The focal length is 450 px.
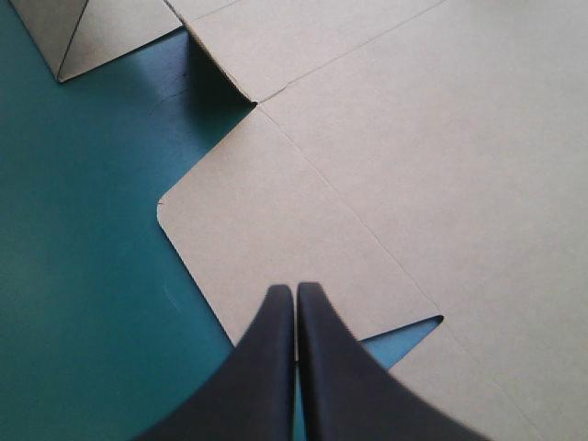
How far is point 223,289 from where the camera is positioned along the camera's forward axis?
258 mm

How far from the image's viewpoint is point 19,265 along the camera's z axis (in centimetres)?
26.5

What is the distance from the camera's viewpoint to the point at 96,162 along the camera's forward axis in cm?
29.8

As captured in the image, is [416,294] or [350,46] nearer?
[416,294]

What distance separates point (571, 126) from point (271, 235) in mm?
218

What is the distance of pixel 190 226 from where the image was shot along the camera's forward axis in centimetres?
27.7

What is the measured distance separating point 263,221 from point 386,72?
150 millimetres

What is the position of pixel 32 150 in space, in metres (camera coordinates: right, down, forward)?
(-0.170, -0.032, 0.303)

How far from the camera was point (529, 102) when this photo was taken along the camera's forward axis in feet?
1.06

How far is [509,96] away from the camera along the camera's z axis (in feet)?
1.06

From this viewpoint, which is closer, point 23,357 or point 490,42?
point 23,357

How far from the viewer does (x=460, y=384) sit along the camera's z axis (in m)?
0.23

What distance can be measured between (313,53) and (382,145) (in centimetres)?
9.5

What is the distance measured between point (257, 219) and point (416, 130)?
126 mm

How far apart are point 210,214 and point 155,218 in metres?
0.03

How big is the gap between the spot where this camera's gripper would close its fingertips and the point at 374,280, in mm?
149

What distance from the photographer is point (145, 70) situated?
1.102 feet

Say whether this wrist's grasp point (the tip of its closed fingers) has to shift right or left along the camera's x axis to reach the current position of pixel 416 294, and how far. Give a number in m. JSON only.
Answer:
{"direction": "right", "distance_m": 0.070}

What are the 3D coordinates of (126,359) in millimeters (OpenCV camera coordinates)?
(-86, 85, 240)

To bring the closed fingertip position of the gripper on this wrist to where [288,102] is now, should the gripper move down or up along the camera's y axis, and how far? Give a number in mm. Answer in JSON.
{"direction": "up", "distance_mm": 99}

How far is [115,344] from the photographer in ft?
0.80

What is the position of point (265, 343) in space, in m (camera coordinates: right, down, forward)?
(-0.005, 0.028, 0.086)

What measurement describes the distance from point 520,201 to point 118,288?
0.25 m

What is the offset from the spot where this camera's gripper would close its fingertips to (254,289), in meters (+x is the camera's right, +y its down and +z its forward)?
(-0.022, 0.021, 0.138)
